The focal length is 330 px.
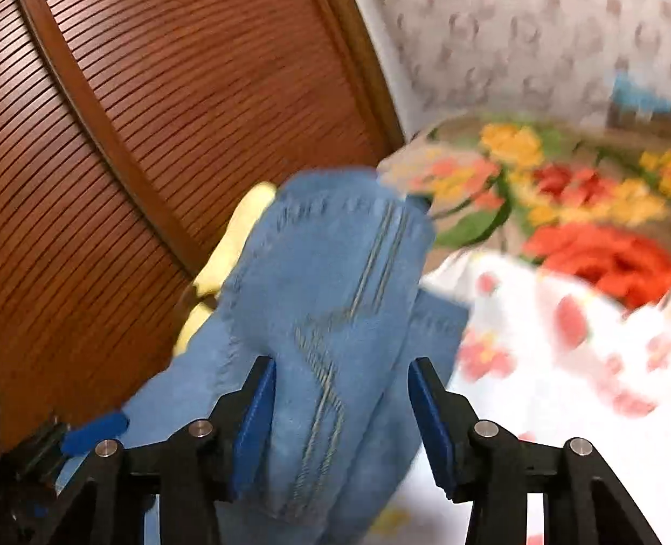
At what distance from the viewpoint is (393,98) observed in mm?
1710

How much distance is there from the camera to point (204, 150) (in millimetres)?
574

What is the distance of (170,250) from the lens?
582mm

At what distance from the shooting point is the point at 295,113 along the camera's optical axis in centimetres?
71.0

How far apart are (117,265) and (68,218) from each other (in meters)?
0.127

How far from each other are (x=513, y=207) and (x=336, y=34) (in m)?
0.622

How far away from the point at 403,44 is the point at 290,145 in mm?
1186

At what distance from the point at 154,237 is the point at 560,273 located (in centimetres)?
72.4

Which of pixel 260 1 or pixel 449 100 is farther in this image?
pixel 449 100

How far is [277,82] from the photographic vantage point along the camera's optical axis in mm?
652

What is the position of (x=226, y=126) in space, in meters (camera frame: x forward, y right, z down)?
(0.595, -0.215, -0.287)

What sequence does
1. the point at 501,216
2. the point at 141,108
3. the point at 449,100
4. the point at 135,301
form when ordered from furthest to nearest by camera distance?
1. the point at 449,100
2. the point at 501,216
3. the point at 135,301
4. the point at 141,108

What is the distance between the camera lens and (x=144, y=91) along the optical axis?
0.453 meters

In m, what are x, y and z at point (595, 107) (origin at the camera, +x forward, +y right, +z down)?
(1.023, 1.136, -0.739)

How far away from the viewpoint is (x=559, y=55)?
0.970m

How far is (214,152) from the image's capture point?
591 millimetres

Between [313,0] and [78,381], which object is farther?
[313,0]

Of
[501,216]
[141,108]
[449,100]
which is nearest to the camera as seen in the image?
[141,108]

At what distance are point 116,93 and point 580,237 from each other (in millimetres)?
879

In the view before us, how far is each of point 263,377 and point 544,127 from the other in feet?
3.425

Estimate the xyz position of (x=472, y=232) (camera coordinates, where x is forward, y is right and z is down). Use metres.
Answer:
(0.629, 0.272, -0.080)

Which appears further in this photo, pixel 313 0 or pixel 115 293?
pixel 313 0

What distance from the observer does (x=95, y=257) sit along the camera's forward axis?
474 millimetres
